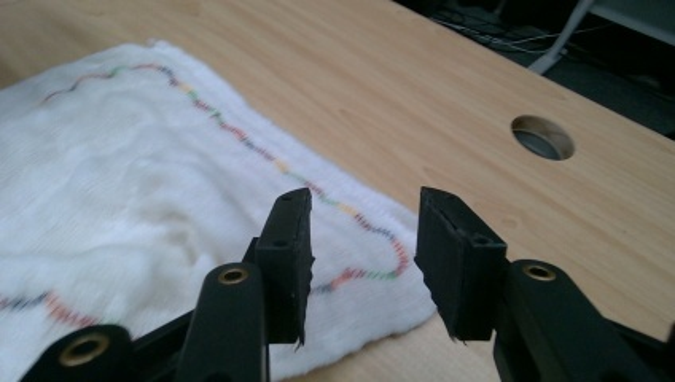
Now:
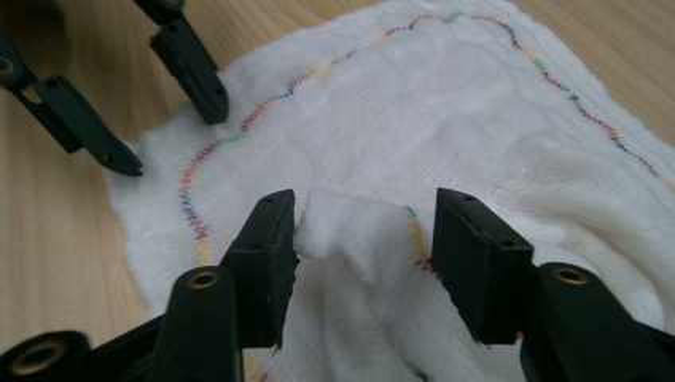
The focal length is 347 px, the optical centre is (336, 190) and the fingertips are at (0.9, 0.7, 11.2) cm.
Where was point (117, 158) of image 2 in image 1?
out of view
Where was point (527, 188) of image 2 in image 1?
[140, 201]
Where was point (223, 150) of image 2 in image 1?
out of view
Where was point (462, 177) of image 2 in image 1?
[86, 209]
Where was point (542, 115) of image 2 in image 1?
[169, 139]
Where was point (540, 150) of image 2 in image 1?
[137, 170]
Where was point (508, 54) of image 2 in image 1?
[161, 93]
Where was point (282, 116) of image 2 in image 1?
out of view
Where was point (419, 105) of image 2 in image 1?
[62, 157]
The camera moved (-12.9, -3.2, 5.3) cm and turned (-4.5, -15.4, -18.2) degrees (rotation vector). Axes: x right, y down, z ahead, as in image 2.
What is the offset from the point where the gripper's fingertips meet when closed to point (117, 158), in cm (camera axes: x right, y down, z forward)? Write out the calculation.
Same point in image 1: out of view, so can't triangulate
Depth ~ 12.2 cm
Right of the camera = (x - centre x) * depth / focal length = (117 - 336) * 12.2 / 347 = -7.7 cm
Down from the camera = (y - centre y) * depth / focal length = (158 - 190) * 12.2 / 347 = -1.1 cm
Offset = (right, down, depth) - fingertips = (-7.7, -1.1, 12.2) - (0.9, 0.7, 11.2) = (-8.6, -1.8, 1.0) cm
Between the fingers? no
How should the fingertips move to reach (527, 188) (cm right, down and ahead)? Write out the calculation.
Same point in image 1: (140, 201)
Lens distortion: small
Corrected for the turn = (140, 201) rotated by (4.5, 15.4, 18.2) degrees = (257, 132)
Shift in x = 257 - 527 = -270 px
Pixels from centre = 257 - 336 = -79 px
Depth = (focal length * move right - pixels from centre * move ahead) / shift = (347 * (-12.9) - (-79) * 5.3) / (-270) = (-4476.3 - (-418.7)) / (-270) = -4057.6 / (-270) = 15.0 cm
Right of the camera = (x - centre x) * depth / focal length = (527 - 336) * 15.0 / 347 = 8.3 cm
Down from the camera = (y - centre y) * depth / focal length = (188 - 190) * 15.0 / 347 = -0.1 cm
Offset = (right, down, depth) - fingertips = (8.3, -0.1, 15.0) - (0.9, 0.7, 11.2) = (7.4, -0.8, 3.8) cm
Between the fingers? no
